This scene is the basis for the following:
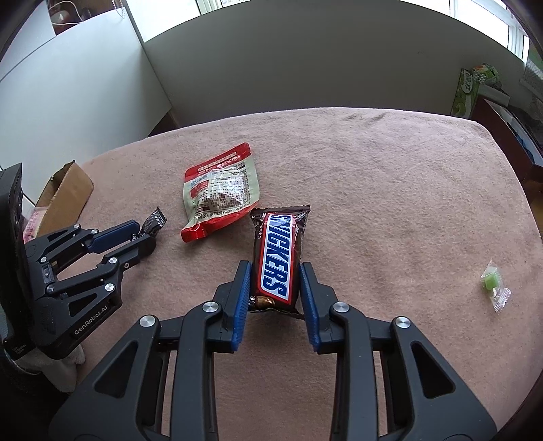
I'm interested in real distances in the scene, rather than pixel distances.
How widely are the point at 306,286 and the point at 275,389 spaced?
7.3cm

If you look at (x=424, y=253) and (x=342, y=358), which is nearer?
(x=342, y=358)

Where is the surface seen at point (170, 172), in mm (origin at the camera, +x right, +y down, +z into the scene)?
(-123, -51, 227)

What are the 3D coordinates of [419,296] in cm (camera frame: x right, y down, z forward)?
(9.7, 5.5, 10.5)

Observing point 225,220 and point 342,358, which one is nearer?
point 342,358

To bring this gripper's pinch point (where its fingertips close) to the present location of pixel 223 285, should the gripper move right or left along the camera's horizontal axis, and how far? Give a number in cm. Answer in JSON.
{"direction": "left", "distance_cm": 2.5}

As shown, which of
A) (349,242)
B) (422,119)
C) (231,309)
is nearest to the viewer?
(231,309)

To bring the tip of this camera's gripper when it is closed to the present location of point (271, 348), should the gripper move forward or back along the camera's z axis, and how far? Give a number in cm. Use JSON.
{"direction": "back", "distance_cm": 2.0}

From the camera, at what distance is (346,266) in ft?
0.430

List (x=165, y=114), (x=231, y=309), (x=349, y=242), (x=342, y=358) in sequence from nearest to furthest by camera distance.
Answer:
(x=342, y=358)
(x=231, y=309)
(x=349, y=242)
(x=165, y=114)

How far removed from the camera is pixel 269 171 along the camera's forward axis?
7.51 inches

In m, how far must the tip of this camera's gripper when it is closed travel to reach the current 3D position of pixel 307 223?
0.047

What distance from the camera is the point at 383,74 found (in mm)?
492

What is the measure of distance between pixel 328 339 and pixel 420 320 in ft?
0.278

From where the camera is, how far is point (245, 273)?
105mm

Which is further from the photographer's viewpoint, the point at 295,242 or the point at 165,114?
the point at 165,114

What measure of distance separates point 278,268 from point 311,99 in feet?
2.251

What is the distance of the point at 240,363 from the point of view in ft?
0.348

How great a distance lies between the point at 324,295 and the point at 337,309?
0.012 meters

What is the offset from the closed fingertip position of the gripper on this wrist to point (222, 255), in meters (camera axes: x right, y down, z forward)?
(-0.040, -0.005, 0.024)

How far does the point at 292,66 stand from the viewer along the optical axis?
53.9cm

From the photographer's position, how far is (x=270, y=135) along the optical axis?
222 millimetres

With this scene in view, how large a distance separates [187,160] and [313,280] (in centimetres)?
20.5

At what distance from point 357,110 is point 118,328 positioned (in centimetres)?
34.9

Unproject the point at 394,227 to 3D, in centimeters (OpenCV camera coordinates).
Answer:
(9.1, 1.0, 13.7)

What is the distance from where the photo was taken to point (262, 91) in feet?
2.069

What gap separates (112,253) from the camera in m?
0.129
